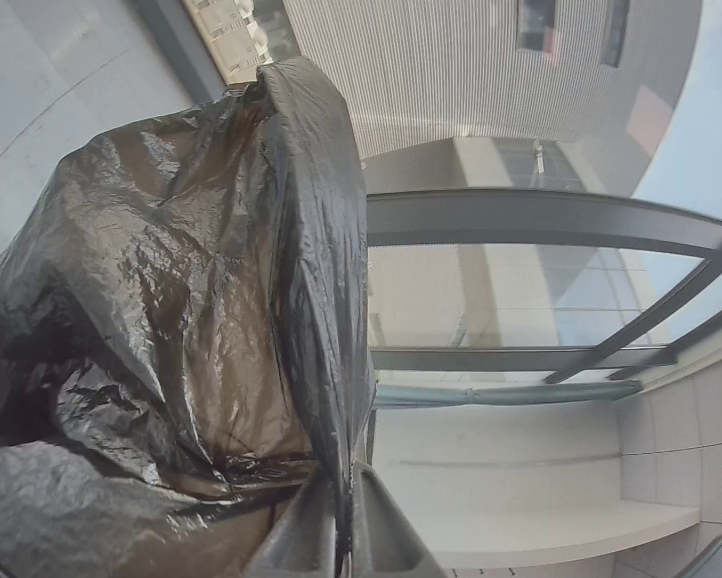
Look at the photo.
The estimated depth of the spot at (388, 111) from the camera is 0.642 m.
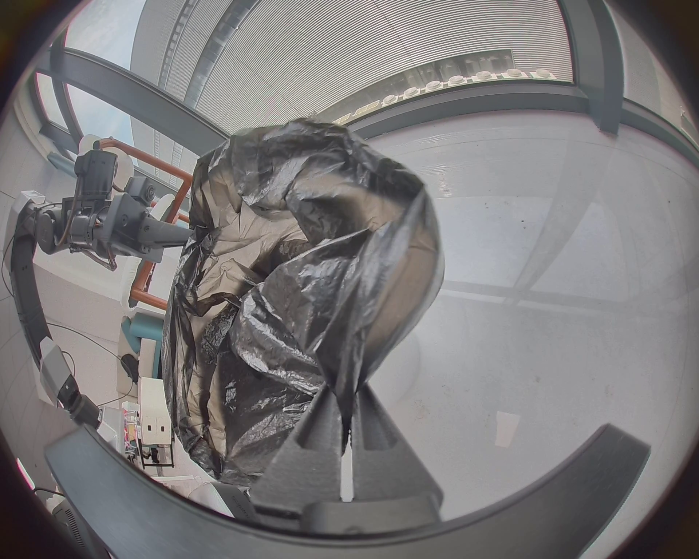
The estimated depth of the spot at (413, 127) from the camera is 0.473 m.
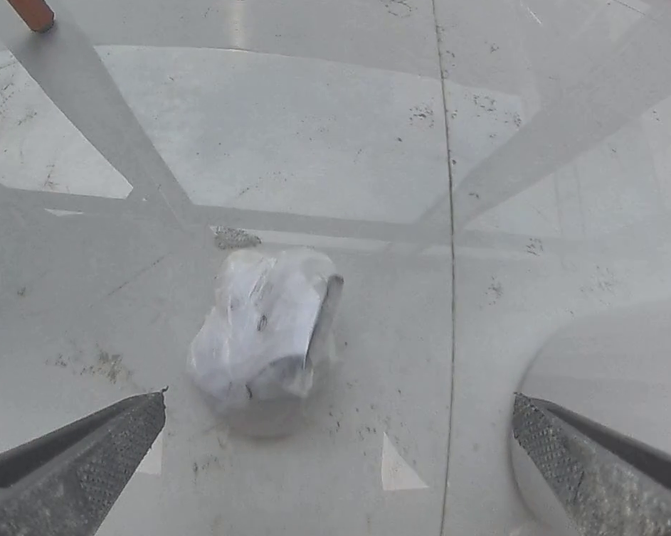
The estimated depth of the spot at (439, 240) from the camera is 0.267 m.
